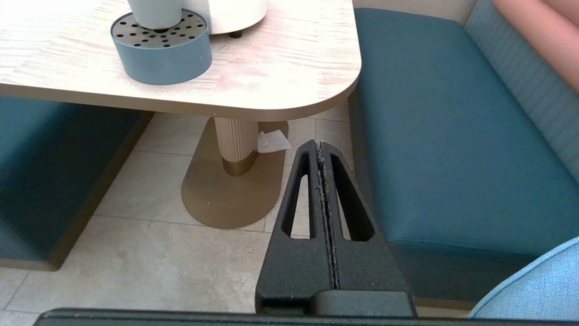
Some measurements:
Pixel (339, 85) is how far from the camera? 40.1 centimetres
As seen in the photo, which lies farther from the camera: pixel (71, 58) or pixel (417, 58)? Pixel (417, 58)
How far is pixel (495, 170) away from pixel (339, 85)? 54.3 centimetres
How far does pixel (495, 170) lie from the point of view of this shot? 70.6 centimetres
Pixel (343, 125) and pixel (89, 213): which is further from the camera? Pixel (343, 125)
